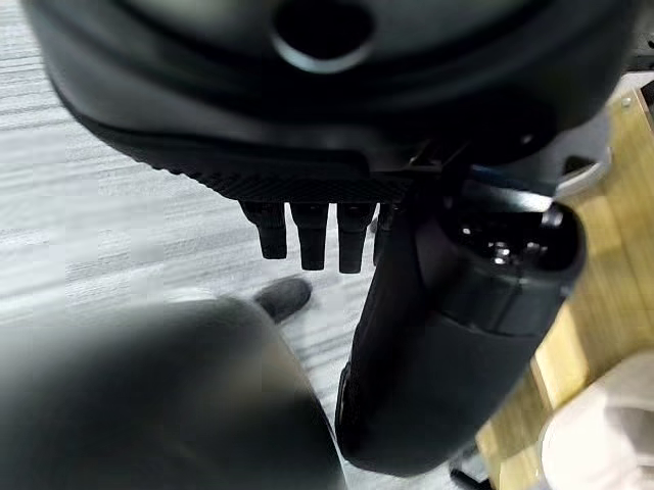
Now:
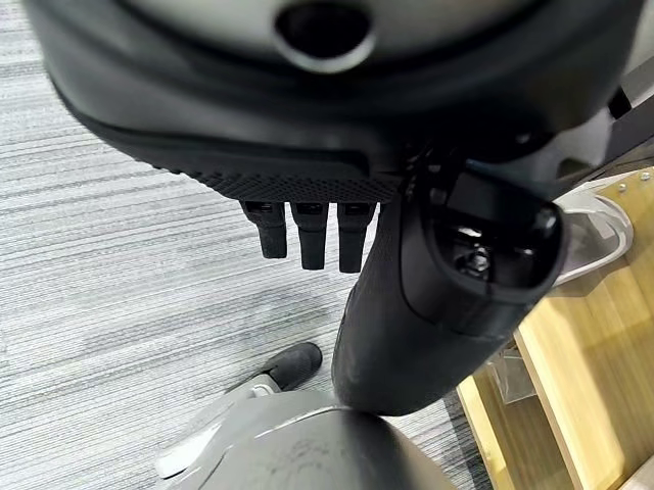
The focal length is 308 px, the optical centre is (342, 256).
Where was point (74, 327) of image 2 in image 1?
[59, 252]
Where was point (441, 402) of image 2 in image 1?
hidden
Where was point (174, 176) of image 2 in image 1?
hidden
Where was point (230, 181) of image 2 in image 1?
on the gripper
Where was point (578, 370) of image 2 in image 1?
hidden
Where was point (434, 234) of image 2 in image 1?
on the gripper
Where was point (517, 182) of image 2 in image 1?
on the gripper
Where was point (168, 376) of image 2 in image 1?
[155, 304]
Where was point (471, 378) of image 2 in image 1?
hidden
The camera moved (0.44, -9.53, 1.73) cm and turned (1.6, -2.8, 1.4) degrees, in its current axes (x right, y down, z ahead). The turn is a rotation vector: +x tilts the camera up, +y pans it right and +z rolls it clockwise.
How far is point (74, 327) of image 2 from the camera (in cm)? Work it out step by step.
Match in image 1: (59, 252)
Lens distortion: small
Without the rotation = (59, 252) rotated by (-1.6, 2.8, -1.4) degrees = (86, 267)
Shift in y = 267 - 327 = -60 px
Pixels from centre = 267 - 256 = 11 px
Depth = (focal length × move down - pixels from centre × move ahead) / shift = (308 × (-9.53) - 11 × 1.73) / (-60) = (-2935.24 - 19.03) / (-60) = -2954.27 / (-60) = 49.2 cm
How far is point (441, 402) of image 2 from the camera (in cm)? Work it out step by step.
Match in image 1: hidden, so can't triangulate
Depth by eye ≈ 60.6 cm
